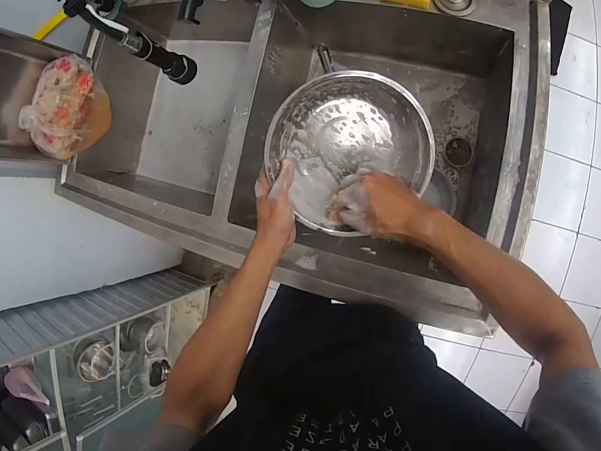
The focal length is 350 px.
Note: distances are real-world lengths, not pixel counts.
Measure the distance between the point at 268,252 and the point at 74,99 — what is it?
737 mm

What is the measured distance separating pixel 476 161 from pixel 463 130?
9.5 centimetres

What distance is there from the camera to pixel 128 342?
1340 mm

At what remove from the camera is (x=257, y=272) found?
1.552 ft

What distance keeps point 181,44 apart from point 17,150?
0.671m

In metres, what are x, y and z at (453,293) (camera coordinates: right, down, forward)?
(0.283, 0.131, 0.604)

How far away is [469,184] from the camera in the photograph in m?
0.837

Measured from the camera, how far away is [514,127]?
54.2 cm

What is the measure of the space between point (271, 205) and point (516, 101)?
0.488m

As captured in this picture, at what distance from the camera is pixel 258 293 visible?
1.567 feet

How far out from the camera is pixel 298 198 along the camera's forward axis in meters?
0.530

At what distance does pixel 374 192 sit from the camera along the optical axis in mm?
459

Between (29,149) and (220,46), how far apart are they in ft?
2.308

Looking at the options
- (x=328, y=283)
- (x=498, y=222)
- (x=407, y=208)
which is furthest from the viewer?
(x=328, y=283)

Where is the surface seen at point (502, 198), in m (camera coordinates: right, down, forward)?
(0.366, -0.042, 0.561)

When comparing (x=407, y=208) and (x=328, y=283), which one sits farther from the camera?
(x=328, y=283)

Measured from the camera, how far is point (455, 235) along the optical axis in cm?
40.9

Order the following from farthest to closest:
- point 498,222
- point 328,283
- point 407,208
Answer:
point 328,283 > point 498,222 > point 407,208

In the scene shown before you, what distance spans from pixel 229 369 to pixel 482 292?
1.096 ft

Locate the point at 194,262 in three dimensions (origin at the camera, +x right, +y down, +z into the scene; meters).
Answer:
(-0.613, 0.226, 1.991)

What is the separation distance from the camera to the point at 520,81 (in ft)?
1.724
